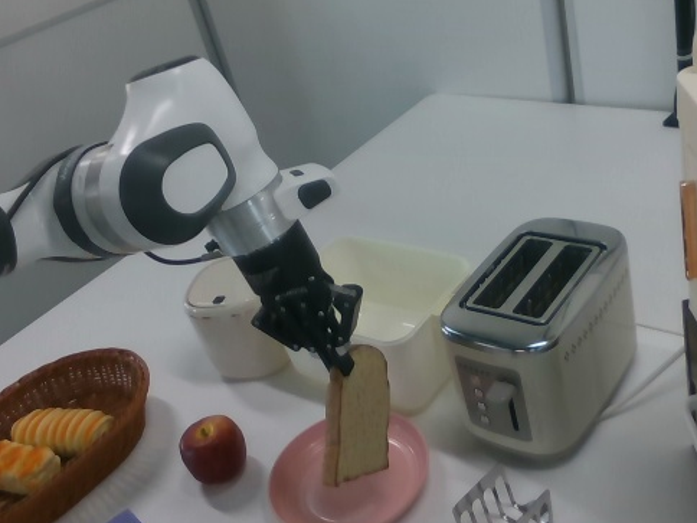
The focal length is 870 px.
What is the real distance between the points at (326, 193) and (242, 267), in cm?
10.6
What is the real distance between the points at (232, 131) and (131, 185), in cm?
11.7
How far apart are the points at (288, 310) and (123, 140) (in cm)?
24.5
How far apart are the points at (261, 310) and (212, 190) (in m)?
0.206
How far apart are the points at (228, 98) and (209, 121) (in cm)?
3.3
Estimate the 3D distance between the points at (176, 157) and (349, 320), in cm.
25.1
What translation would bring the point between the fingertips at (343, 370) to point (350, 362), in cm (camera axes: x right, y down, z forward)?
0.9, -1.1, -1.6
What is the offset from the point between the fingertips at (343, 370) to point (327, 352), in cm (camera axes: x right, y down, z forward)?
-1.6, -2.1, -1.3
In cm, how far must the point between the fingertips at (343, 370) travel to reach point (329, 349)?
4.1
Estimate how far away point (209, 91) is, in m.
0.758
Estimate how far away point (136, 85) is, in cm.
74.5
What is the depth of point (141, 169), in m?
0.692
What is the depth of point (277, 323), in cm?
91.0
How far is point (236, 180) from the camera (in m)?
0.781
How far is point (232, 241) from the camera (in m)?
0.806
